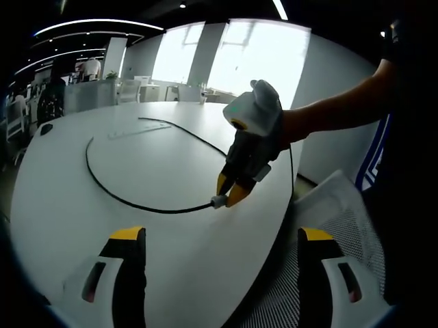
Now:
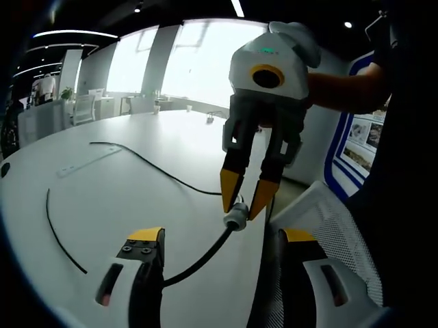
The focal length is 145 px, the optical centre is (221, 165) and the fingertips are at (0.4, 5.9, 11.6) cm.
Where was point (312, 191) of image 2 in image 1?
[331, 179]
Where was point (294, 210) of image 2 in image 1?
[315, 195]
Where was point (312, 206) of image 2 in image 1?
[331, 192]
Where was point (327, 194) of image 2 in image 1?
[345, 183]
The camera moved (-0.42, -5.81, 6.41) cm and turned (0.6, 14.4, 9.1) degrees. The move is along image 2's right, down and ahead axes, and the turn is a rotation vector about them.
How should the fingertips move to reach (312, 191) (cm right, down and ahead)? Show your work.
In image 1: (331, 179)
Lens distortion: too large to triangulate
Depth ~ 27.4 cm
Right of the camera ~ 20.2 cm
Down from the camera ~ 5.8 cm
Offset = (right, down, depth) - fingertips = (20.2, 5.8, 27.4) - (0.4, 5.9, 11.6) = (19.8, -0.1, 15.8) cm
Between the fingers? no
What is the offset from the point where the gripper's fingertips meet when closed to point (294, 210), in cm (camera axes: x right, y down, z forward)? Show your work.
In image 1: (315, 195)
Lens distortion: too large to triangulate
Depth ~ 29.9 cm
Right of the camera ~ 17.2 cm
Down from the camera ~ 10.7 cm
Offset = (right, down, depth) - fingertips = (17.2, 10.7, 29.9) - (0.4, 5.9, 11.6) = (16.8, 4.8, 18.3) cm
Between the fingers? no
